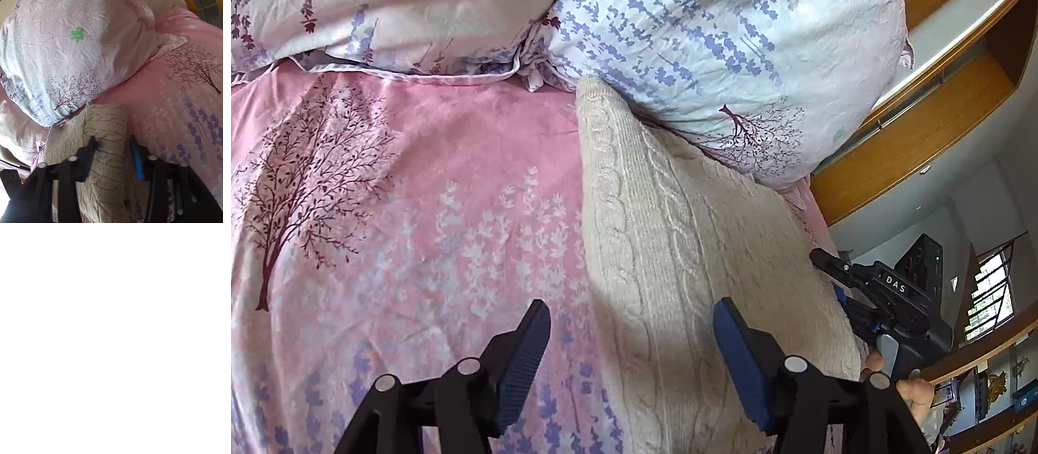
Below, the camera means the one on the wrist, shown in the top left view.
**How much distance lies between the bedspread near (198,103) and point (187,45), point to point?
[1] 12.6 cm
[2] 22.3 cm**
1

**How much distance lies between point (89,112) and point (123,136), point to point?
[1] 6.9 cm
[2] 27.9 cm
[3] 13.8 cm
[4] 3.4 cm**
1

**How much distance lies between the sweater near (106,137) and the pillow near (61,60), point to point?
[1] 19.5 cm
[2] 13.8 cm**
2

**How much distance lies between point (131,79) and point (200,87), point to point?
[1] 4.0 cm
[2] 12.7 cm
[3] 7.1 cm**
2

